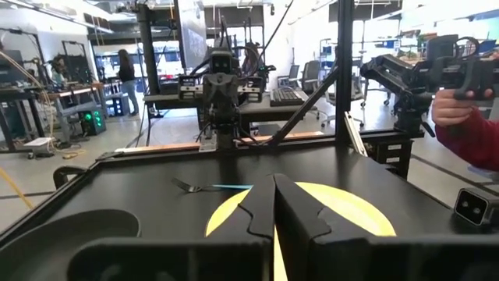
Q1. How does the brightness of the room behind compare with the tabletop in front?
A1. The room behind is brightly lit, with some washed-out areas, while the black tabletop looks much darker.

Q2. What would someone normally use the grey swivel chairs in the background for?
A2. They are normally used for sitting on, such as while working at a desk.

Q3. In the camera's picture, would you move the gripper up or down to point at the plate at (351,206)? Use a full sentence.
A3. In the camera picture, the vertical way to aim at the plate at (351,206) is down.

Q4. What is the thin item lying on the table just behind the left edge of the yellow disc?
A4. A fork with a blue handle

